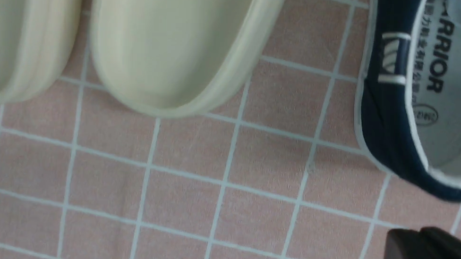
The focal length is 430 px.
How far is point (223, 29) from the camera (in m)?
0.236
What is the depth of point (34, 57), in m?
0.235
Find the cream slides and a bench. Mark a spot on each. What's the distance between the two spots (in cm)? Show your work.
Cream slides: at (169, 42), depth ≈ 24.4 cm
Bench: at (169, 212), depth ≈ 28.6 cm
Difference in the image plane ≈ 10.2 cm
Depth difference = 28.6 − 24.4 = 4.2 cm
Total distance = √(difference in the image plane² + depth difference²) = √(10.2² + 4.2²) = 11.0 cm
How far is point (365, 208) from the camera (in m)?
0.274
